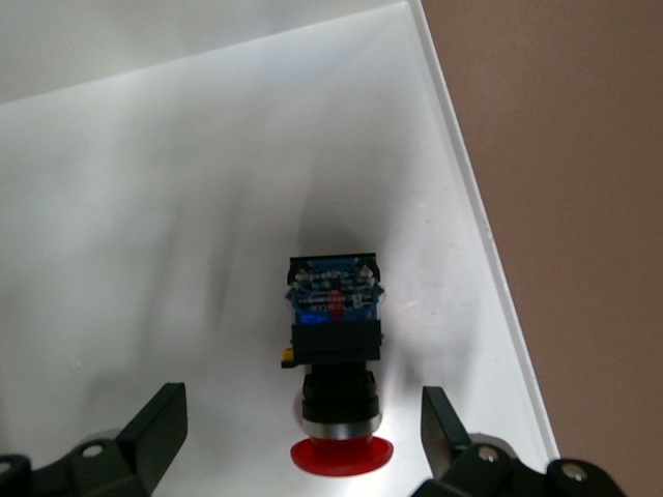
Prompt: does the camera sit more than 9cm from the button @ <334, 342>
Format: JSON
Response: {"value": true}

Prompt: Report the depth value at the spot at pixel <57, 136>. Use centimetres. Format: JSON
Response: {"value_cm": 19.0}

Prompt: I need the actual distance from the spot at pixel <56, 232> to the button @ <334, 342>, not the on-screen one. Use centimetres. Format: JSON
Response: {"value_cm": 14.2}

